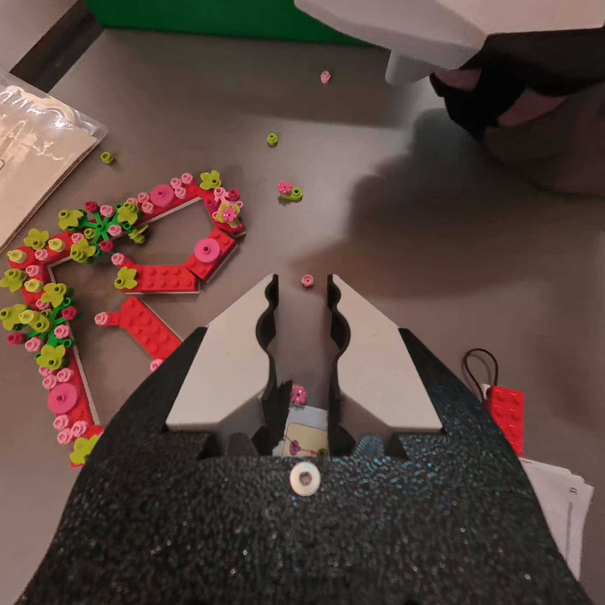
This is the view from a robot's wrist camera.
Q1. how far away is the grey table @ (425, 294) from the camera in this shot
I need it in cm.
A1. 16.1 centimetres, roughly.

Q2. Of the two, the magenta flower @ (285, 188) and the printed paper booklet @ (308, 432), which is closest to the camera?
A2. Should be the printed paper booklet.

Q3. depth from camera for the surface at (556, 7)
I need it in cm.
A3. That's 8.2 centimetres.

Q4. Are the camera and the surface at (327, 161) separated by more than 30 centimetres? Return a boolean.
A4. False

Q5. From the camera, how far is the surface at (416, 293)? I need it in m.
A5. The surface at (416, 293) sits about 0.162 metres away.

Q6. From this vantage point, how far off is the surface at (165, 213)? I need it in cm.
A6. I'd say 17.8 centimetres.

